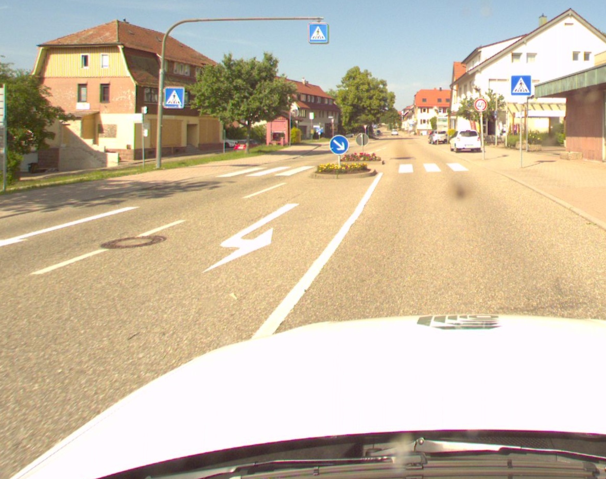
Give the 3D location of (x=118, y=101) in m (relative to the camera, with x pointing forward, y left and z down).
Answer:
(52.68, 16.85, -13.13)

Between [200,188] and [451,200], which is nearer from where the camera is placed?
[451,200]

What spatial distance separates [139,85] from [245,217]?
45928mm

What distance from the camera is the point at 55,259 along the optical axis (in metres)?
7.42

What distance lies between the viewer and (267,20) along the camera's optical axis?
2014 cm

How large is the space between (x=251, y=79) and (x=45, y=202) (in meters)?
18.5

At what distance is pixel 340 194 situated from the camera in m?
12.1

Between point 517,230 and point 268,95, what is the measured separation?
997 inches

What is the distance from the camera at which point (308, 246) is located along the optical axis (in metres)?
6.89

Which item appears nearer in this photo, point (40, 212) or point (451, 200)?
point (451, 200)

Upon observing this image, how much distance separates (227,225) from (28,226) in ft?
11.4

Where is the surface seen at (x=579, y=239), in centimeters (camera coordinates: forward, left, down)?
(606, -358, 11)

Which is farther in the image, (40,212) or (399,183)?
(399,183)

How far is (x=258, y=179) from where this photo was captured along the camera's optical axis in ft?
56.7

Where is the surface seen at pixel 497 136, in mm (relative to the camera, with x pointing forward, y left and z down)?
(43283, -17715, -8852)

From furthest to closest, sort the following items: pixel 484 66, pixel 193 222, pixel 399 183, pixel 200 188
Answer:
pixel 484 66, pixel 200 188, pixel 399 183, pixel 193 222

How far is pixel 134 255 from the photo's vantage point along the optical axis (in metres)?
7.20

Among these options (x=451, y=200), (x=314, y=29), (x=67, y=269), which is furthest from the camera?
(x=314, y=29)

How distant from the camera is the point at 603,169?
14485mm

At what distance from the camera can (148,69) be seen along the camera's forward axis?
175 feet

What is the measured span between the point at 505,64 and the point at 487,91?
3.05 metres

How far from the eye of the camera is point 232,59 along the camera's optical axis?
29.5 meters

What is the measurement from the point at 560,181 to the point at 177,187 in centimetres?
1085
